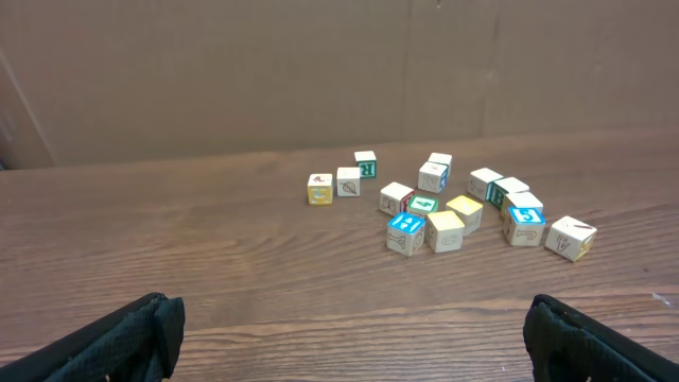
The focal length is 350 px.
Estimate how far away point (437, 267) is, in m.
0.35
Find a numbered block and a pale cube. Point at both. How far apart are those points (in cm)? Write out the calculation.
Numbered block: pixel (444, 223), depth: about 35.9 cm
Pale cube: pixel (468, 208), depth: about 38.2 cm
Offset across the image: about 3.7 cm
Depth offset = 38.2 - 35.9 = 2.3 cm
Distance = sqrt(offset across the image^2 + depth offset^2) = sqrt(3.7^2 + 2.3^2) = 4.4 cm
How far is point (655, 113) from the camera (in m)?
0.65
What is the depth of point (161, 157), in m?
0.65
